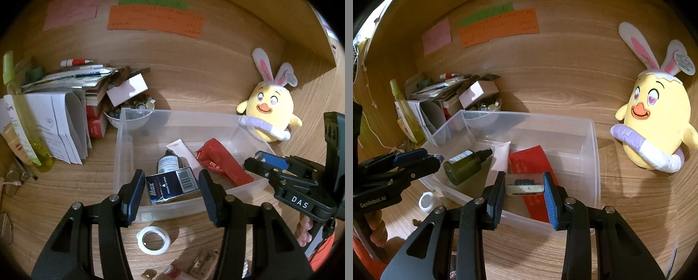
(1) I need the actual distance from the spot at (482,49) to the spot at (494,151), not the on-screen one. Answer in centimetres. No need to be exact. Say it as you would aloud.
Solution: Twenty-five centimetres.
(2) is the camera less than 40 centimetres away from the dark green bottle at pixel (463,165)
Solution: Yes.
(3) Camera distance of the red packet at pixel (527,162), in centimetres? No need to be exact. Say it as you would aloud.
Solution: Twenty centimetres.
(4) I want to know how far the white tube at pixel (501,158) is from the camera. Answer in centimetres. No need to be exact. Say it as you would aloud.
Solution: Twenty-three centimetres.
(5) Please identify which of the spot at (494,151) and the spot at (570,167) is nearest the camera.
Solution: The spot at (570,167).
